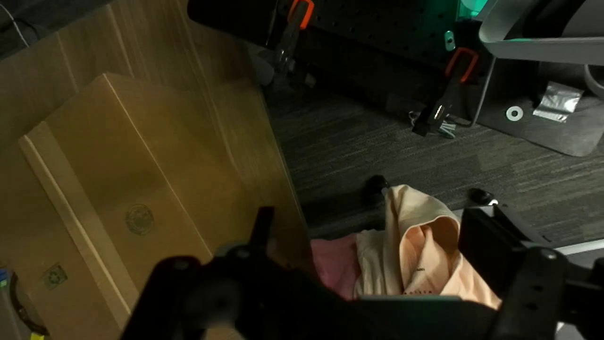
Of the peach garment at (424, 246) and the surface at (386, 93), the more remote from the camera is the surface at (386, 93).
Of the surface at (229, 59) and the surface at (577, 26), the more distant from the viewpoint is the surface at (229, 59).
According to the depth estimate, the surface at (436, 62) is 46 centimeters from the camera.
